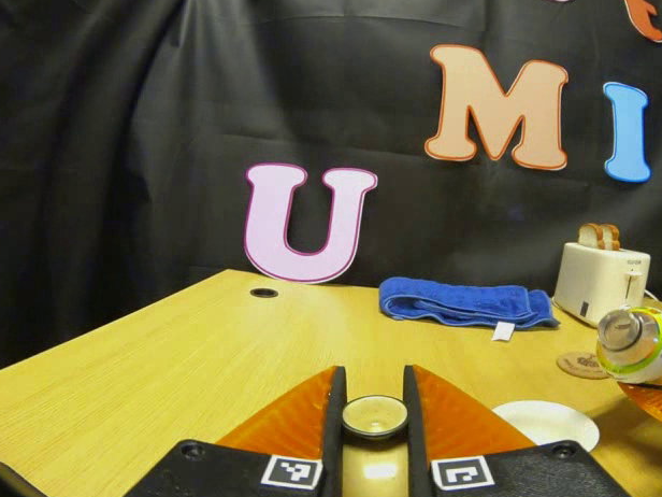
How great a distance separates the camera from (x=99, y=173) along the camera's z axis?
0.545m

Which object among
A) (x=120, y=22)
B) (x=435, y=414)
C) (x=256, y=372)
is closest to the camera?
(x=435, y=414)

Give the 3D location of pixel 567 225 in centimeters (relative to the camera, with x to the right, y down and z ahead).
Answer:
(53.5, -4.8, 64.6)

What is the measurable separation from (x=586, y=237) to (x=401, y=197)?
0.408m

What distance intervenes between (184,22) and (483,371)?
1.005 m

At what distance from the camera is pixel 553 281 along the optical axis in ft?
2.183

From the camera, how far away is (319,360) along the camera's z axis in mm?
374

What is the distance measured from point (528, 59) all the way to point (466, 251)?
562 millimetres

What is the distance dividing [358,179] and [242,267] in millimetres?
353

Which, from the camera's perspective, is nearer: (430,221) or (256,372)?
(256,372)

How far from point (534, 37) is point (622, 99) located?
0.296 meters

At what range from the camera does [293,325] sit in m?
0.484

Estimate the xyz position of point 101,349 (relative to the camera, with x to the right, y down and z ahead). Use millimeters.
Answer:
(-254, 130, 301)

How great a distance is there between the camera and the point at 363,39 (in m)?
0.678

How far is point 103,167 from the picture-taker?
551mm

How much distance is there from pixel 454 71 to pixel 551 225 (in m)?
0.461

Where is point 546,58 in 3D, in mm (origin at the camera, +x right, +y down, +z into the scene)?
(518, -524, 598)

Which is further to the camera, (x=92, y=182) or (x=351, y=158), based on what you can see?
(x=351, y=158)

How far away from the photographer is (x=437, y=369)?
361mm

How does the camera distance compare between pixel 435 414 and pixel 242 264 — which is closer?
pixel 435 414

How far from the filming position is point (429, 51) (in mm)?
651

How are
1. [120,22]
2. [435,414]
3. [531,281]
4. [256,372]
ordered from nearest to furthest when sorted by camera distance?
[435,414]
[256,372]
[120,22]
[531,281]

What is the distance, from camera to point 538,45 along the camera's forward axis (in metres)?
0.597
